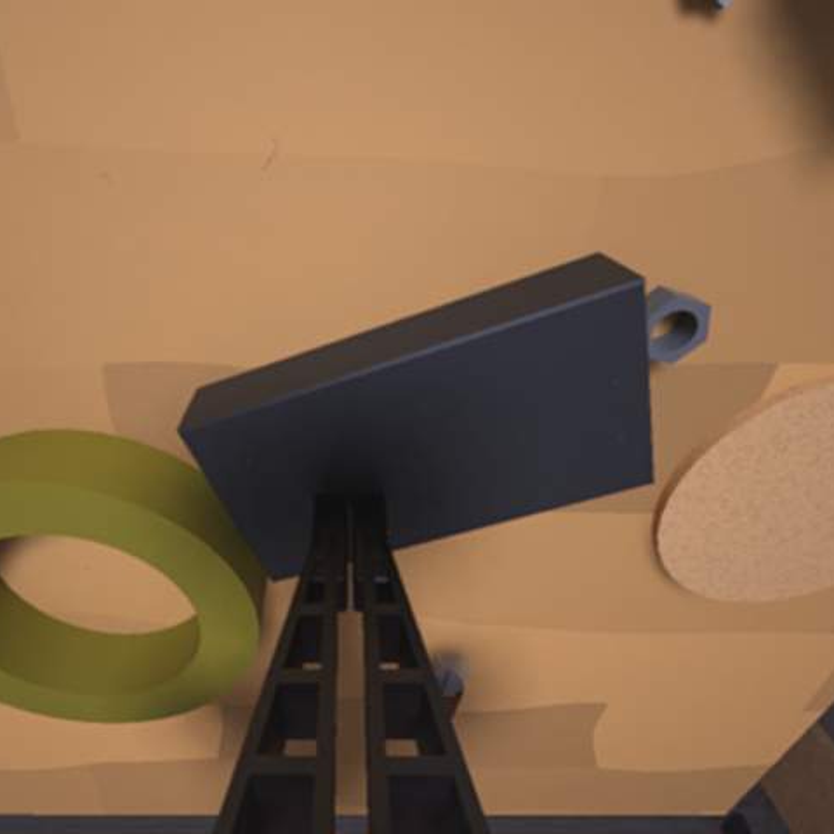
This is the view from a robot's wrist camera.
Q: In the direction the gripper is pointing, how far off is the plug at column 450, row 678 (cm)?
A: 1.1 centimetres
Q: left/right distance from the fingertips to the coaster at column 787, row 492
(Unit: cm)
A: Right: 13.6 centimetres
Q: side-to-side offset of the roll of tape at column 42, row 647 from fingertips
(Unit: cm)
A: Left: 10.9 centimetres
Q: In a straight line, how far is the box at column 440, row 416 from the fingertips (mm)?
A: 34 millimetres
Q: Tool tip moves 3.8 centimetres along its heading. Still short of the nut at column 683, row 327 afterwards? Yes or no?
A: No
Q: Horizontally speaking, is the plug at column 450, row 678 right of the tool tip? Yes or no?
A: Yes
